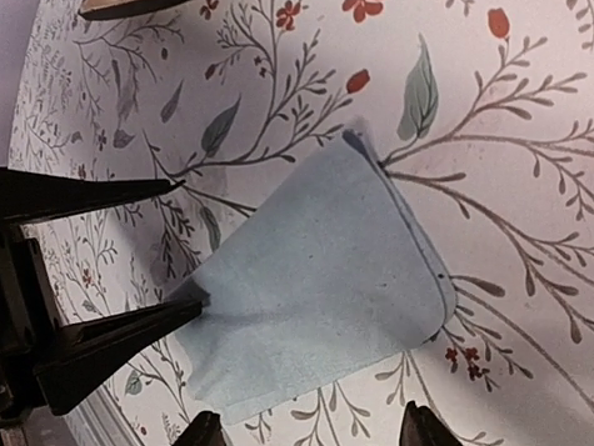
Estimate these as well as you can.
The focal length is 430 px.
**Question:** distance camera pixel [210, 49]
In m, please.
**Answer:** 0.185 metres

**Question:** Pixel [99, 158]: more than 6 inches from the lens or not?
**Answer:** Yes

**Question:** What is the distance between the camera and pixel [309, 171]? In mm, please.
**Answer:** 147 millimetres

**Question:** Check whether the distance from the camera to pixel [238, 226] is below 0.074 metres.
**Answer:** No

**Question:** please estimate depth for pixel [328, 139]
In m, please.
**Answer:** 0.141 metres

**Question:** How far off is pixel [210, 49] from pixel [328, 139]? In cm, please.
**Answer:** 8.5 centimetres

